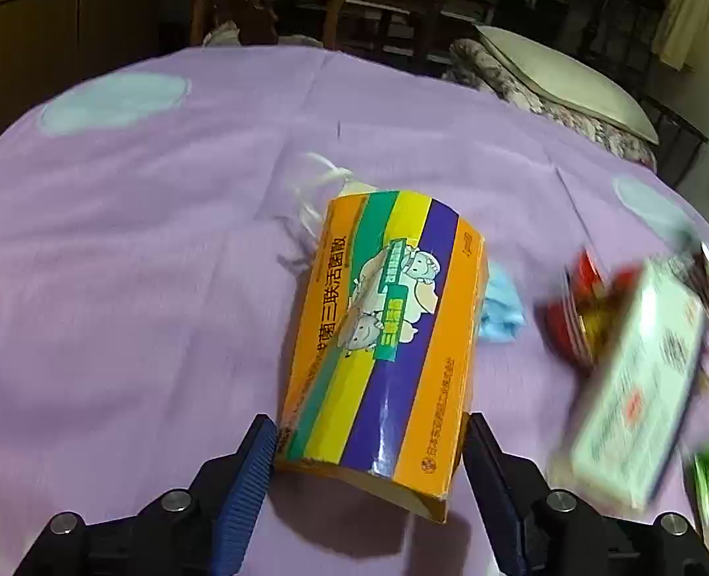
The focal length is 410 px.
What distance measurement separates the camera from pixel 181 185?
21.8 cm

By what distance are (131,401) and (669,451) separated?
0.673 ft

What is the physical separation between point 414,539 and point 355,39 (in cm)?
303.7

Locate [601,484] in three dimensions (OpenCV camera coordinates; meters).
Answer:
(0.089, 0.069, 0.113)

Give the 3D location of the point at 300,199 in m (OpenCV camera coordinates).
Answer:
(-0.030, -0.050, 0.222)

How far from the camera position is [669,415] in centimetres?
11.7

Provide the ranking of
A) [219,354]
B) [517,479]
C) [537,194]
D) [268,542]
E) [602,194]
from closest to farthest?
[517,479] < [268,542] < [219,354] < [537,194] < [602,194]

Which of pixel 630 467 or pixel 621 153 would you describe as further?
pixel 621 153

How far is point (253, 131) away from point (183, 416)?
22.7cm

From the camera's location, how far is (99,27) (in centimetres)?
57.2

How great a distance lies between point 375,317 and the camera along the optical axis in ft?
0.35

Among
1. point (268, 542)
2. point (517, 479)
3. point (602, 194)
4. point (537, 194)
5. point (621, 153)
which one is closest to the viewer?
point (517, 479)

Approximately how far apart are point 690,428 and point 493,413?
138mm

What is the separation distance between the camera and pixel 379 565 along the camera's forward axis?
0.335 ft

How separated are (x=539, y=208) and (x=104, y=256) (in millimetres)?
282

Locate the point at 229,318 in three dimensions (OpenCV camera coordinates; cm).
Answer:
(-5.1, 1.2, 15.9)

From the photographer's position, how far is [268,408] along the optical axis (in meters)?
0.14

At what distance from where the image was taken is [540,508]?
0.07 m

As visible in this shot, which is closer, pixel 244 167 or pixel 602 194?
pixel 244 167

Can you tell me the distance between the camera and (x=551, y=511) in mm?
65

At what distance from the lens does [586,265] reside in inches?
7.07

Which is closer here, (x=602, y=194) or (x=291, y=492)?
(x=291, y=492)

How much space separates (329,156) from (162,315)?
17.0 centimetres
